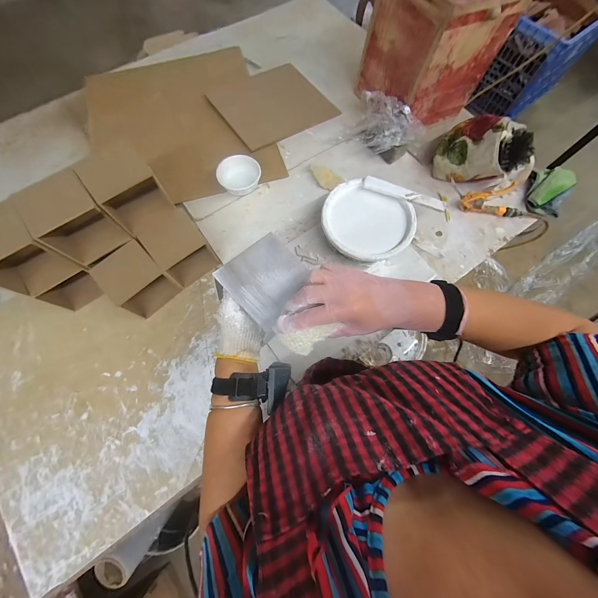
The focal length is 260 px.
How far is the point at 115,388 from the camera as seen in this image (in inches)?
22.69

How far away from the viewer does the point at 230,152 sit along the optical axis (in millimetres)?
753

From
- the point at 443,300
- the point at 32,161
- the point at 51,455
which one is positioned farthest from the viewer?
the point at 32,161

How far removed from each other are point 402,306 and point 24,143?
47.24 inches

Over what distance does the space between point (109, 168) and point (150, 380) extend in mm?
438

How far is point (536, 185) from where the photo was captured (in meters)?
0.75

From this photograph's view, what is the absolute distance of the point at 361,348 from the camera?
24.29 inches

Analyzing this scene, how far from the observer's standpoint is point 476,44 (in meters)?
0.63

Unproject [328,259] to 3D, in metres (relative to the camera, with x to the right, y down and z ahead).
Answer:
(0.075, -0.101, 0.659)

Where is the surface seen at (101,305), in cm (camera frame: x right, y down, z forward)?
(-47.8, 1.6, 63.0)

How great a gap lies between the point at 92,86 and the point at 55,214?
26.76 inches

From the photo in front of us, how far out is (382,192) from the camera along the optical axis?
64.3 centimetres

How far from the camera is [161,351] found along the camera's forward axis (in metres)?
0.60

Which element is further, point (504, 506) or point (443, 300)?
point (443, 300)

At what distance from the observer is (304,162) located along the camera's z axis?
77.9 centimetres

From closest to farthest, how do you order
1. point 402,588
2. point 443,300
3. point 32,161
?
1. point 402,588
2. point 443,300
3. point 32,161

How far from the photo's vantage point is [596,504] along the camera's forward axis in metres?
0.15

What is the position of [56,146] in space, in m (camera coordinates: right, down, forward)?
(-0.773, -0.486, 0.831)

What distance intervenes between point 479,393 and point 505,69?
202.0cm

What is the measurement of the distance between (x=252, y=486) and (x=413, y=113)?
3.052 feet

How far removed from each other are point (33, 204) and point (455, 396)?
2.324ft

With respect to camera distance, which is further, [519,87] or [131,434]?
[519,87]

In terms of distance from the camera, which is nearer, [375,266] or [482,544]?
[482,544]
